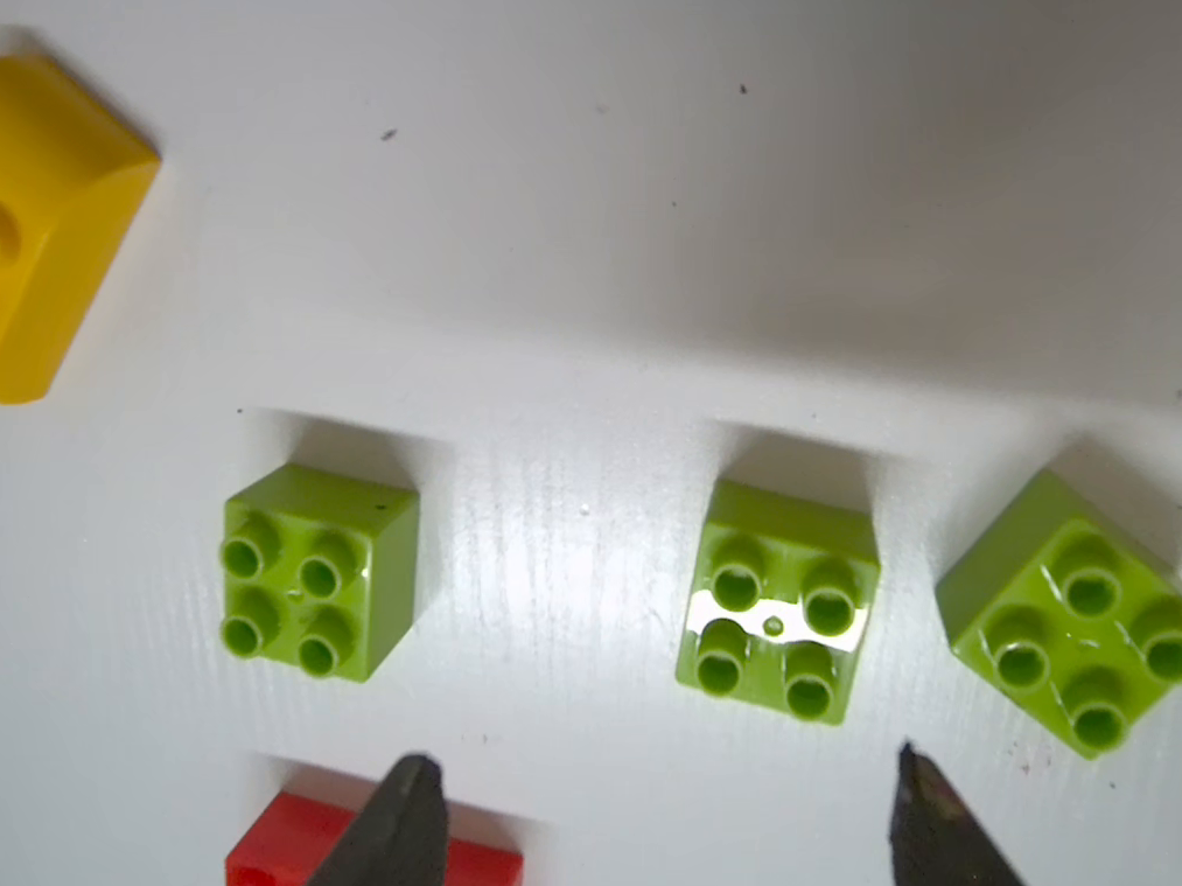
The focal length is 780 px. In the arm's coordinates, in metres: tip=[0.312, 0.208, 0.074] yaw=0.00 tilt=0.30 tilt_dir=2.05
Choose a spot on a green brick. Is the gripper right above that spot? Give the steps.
Green brick: pixel (780, 612)
Spot straight below the gripper: (708, 613)
Error right in the image ≈ 0.012 m
Error up in the image ≈ 0.001 m
Image right, in the arm's axes = (cos(yaw), sin(yaw)) = (cos(0.00), sin(0.00)) = (1.000, 0.000)
Image up, in the arm's axes = (-sin(yaw), cos(yaw)) = (0.000, 1.000)
Move = error right × image right + error up × image up = 0.012 × (1.000, 0.000) + 0.001 × (0.000, 1.000) = (0.012, 0.001) m
Target = tip + move = (0.312, 0.208) + (0.012, 0.001) = (0.324, 0.209) m
Distance to move = √(0.012² + 0.001²) = 0.012 m
Lined up (within 0.02 m)? 0.012 < 0.02, so yes
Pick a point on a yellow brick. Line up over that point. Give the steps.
Yellow brick: pixel (12, 225)
Spot straight below the gripper: (708, 613)
Error right in the image ≈ -0.131 m
Error up in the image ≈ 0.063 m
Image right, in the arm's axes = (cos(yaw), sin(yaw)) = (cos(0.00), sin(0.00)) = (1.000, 0.000)
Image up, in the arm's axes = (-sin(yaw), cos(yaw)) = (0.000, 1.000)
Move = error right × image right + error up × image up = -0.131 × (1.000, 0.000) + 0.063 × (0.000, 1.000) = (-0.131, 0.063) m
Target = tip + move = (0.312, 0.208) + (-0.131, 0.063) = (0.181, 0.271) m
Distance to move = √((-0.131)² + 0.063²) = 0.145 m
Lined up before the move (within 0.02 m)? 0.145 ≥ 0.02, so no
